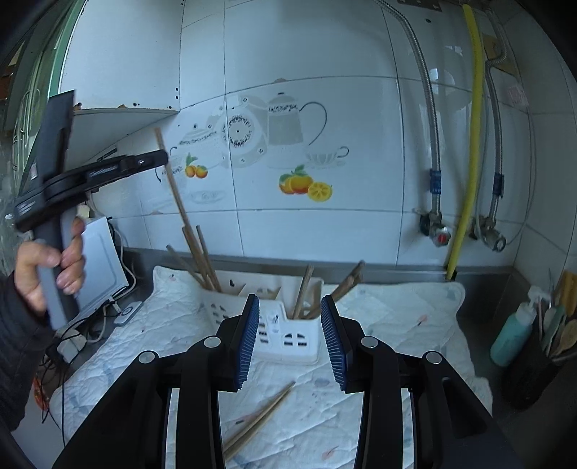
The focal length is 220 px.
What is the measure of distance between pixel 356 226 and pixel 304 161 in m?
0.155

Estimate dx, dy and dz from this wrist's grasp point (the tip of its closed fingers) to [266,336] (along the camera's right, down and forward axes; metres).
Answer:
(-0.035, 0.105, 0.199)

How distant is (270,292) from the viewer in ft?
1.197

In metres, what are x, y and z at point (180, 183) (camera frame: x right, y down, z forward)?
(-0.254, -0.147, 0.468)

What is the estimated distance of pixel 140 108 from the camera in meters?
0.289

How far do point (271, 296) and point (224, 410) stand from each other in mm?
208

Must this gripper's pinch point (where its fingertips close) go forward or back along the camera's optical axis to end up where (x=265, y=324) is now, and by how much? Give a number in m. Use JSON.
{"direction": "forward", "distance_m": 0.187}

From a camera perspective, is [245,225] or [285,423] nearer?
[285,423]

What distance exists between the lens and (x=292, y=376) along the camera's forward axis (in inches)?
12.55

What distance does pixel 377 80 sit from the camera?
283 millimetres

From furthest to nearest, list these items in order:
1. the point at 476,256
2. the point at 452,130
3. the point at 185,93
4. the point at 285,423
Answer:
the point at 185,93, the point at 476,256, the point at 452,130, the point at 285,423

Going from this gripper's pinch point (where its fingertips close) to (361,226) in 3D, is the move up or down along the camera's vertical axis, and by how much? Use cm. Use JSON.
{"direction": "up", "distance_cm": 7.2}

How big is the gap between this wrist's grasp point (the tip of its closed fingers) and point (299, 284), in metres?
0.218

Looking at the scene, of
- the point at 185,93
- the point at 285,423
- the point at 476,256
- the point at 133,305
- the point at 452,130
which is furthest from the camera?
the point at 133,305

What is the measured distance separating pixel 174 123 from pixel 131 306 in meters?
0.483

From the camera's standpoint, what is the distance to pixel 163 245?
56.6 centimetres

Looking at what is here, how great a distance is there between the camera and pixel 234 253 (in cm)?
50.2

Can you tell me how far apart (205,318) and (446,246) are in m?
0.539

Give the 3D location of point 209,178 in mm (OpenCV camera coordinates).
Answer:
(-168, -145, 443)

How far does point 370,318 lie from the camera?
1.363 ft

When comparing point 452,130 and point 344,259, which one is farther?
point 344,259

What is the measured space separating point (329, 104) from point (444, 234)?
29.0 centimetres

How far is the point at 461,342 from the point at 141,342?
2.193 feet

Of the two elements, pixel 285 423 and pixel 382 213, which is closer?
pixel 285 423

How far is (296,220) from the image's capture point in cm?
43.0

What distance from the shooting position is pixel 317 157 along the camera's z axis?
37.0cm

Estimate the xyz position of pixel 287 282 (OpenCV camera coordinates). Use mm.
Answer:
(0, 59, 350)
